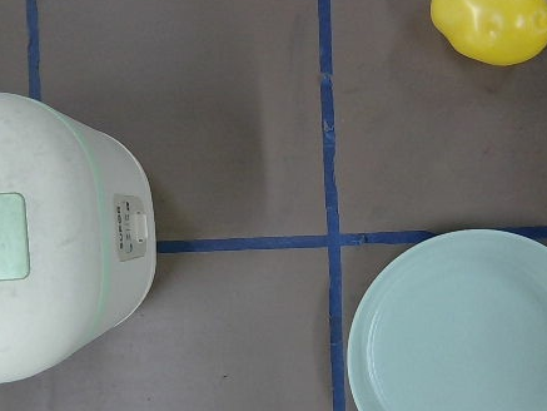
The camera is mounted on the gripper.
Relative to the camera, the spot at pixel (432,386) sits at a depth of 462 mm.
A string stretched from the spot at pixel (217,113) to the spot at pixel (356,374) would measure 241 mm.
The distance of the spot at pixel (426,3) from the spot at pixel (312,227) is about 204 mm.
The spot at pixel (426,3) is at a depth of 473 mm.
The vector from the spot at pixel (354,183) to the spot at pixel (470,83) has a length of 123 mm.
